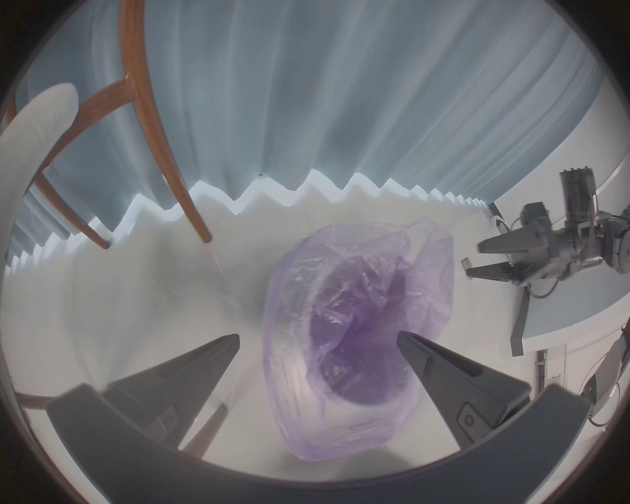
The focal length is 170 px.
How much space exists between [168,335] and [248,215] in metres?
0.391

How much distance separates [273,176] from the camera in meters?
0.500

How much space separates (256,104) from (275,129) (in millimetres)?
86

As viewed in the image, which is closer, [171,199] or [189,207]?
[189,207]

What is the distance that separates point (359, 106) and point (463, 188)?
1.028m

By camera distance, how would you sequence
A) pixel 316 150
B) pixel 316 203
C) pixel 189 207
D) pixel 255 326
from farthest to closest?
pixel 316 203 → pixel 316 150 → pixel 255 326 → pixel 189 207

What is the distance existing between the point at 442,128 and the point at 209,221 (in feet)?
2.808

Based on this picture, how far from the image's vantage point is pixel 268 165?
469 millimetres

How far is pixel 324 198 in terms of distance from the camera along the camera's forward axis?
23.77 inches

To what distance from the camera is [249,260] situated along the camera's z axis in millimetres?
433

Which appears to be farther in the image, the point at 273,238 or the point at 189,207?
the point at 273,238

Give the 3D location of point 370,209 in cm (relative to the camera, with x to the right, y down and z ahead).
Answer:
(22.2, -17.2, 65.0)

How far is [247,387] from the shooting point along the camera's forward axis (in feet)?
0.985

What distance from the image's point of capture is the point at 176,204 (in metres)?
0.425

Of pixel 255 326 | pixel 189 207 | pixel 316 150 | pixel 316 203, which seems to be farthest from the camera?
pixel 316 203

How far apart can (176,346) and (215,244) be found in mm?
277

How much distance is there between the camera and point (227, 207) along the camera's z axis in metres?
0.479

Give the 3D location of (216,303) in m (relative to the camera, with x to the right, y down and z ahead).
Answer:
(-0.236, 0.121, 0.366)

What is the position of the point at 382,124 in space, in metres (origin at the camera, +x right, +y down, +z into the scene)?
(0.181, -0.342, 0.367)

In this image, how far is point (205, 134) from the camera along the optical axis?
293mm

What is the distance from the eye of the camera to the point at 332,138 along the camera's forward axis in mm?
457

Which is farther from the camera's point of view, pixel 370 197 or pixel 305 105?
pixel 370 197

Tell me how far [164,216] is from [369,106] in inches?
25.89
